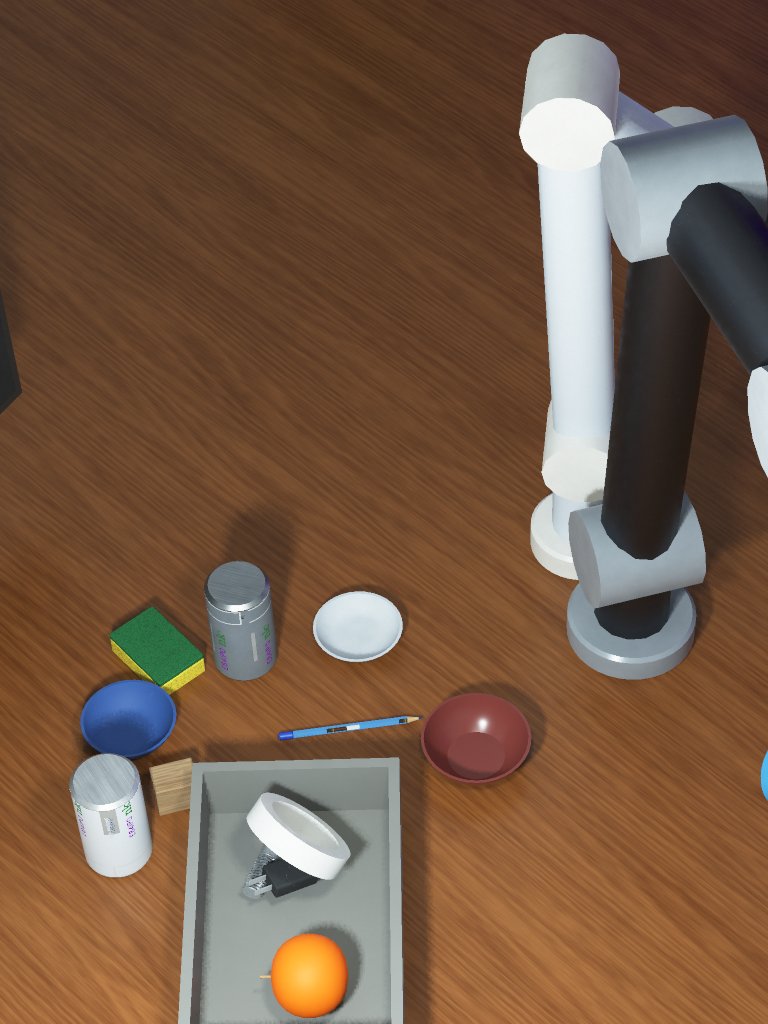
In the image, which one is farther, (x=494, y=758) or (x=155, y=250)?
(x=155, y=250)

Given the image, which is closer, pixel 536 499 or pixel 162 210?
pixel 536 499

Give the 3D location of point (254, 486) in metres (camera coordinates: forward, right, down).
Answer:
(2.628, -0.144, -0.028)

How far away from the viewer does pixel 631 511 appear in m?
2.267

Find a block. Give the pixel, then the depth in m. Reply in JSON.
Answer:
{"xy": [172, 785], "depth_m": 2.317}

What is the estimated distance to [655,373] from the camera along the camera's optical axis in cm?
209.8

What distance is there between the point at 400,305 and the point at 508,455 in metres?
0.273

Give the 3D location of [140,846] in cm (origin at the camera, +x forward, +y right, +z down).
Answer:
(227.5, -23.4, 32.1)

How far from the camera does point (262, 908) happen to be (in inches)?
89.17

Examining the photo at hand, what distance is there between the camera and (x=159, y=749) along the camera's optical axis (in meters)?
2.396

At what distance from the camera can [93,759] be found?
2241mm

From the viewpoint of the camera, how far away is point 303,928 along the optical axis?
2.249 m

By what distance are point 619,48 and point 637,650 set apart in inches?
40.61

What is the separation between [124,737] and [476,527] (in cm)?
45.6

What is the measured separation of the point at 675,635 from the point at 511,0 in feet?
3.704

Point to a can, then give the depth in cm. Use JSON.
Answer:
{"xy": [111, 814], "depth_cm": 221.2}

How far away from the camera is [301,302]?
9.254 ft

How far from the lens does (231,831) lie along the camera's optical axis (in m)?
2.324

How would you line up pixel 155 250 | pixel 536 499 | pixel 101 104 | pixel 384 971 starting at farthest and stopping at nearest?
pixel 101 104, pixel 155 250, pixel 536 499, pixel 384 971
